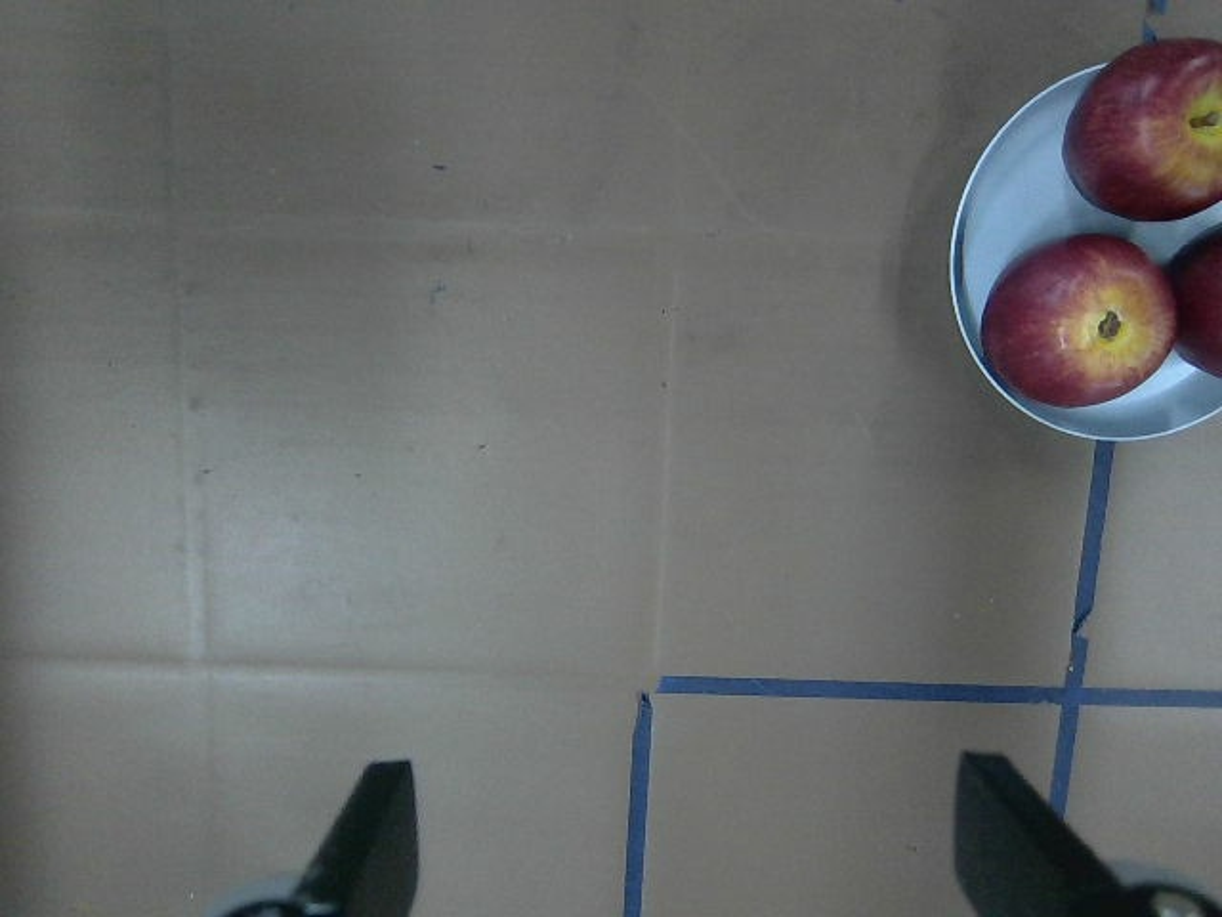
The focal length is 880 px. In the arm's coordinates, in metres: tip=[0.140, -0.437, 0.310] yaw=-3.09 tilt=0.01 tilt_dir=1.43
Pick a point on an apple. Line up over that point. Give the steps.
Apple: pixel (1142, 132)
Spot straight below the gripper: (641, 508)
Offset right in the image ≈ 0.216 m
Offset up in the image ≈ 0.171 m
Image right, in the arm's axes = (cos(yaw), sin(yaw)) = (cos(-3.09), sin(-3.09)) = (-0.999, -0.052)
Image up, in the arm's axes = (-sin(yaw), cos(yaw)) = (0.052, -0.999)
Move = offset right * image right + offset up * image up = 0.216 * (-0.999, -0.052) + 0.171 * (0.052, -0.999) = (-0.207, -0.182) m
Target = tip + move = (0.140, -0.437) + (-0.207, -0.182) = (-0.067, -0.619) m
Length of the move = sqrt((-0.207)^2 + (-0.182)^2) = 0.276 m
Lined up before the move (within 0.02 m)? 0.276 >= 0.02, so no
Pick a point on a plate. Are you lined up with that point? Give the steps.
Plate: pixel (1020, 201)
Spot straight below the gripper: (641, 508)
Offset right in the image ≈ 0.193 m
Offset up in the image ≈ 0.154 m
Image right, in the arm's axes = (cos(yaw), sin(yaw)) = (cos(-3.09), sin(-3.09)) = (-0.999, -0.052)
Image up, in the arm's axes = (-sin(yaw), cos(yaw)) = (0.052, -0.999)
Move = offset right * image right + offset up * image up = 0.193 * (-0.999, -0.052) + 0.154 * (0.052, -0.999) = (-0.185, -0.164) m
Target = tip + move = (0.140, -0.437) + (-0.185, -0.164) = (-0.045, -0.601) m
Length of the move = sqrt((-0.185)^2 + (-0.164)^2) = 0.247 m
Lined up (within 0.02 m)? 0.247 >= 0.02, so no
